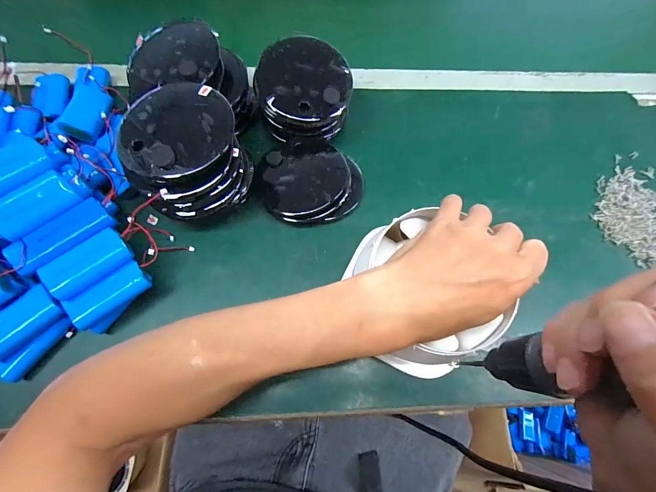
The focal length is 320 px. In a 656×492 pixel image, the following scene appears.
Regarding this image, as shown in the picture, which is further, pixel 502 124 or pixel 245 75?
pixel 502 124

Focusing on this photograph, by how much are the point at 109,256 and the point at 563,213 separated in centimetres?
49.6

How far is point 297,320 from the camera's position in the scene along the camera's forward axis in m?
0.20

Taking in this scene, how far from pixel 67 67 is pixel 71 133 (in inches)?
7.90

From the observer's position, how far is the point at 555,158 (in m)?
0.42

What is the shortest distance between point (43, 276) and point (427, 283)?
31.4 centimetres

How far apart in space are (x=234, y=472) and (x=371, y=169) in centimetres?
42.1

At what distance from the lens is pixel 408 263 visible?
8.11 inches

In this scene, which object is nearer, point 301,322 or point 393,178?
point 301,322

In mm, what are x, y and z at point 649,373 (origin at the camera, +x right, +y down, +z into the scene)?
(105, 41, 103)

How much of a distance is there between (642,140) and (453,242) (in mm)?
460

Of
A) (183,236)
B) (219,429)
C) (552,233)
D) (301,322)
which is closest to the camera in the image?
(301,322)

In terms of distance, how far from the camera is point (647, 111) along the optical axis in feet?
1.48

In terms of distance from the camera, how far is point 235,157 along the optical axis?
315 mm

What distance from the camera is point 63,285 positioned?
26.5 cm

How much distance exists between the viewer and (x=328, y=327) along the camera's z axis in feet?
0.64

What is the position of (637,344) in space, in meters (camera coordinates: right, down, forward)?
(0.105, 0.034, 0.107)

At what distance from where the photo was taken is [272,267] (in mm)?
342

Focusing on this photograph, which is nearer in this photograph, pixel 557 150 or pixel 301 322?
pixel 301 322

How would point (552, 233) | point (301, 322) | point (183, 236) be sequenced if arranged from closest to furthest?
1. point (301, 322)
2. point (183, 236)
3. point (552, 233)

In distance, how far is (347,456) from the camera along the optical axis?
429mm

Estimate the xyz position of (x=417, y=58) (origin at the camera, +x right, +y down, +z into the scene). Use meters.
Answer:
(0.253, -0.528, 0.887)

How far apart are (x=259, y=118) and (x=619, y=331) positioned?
363 millimetres
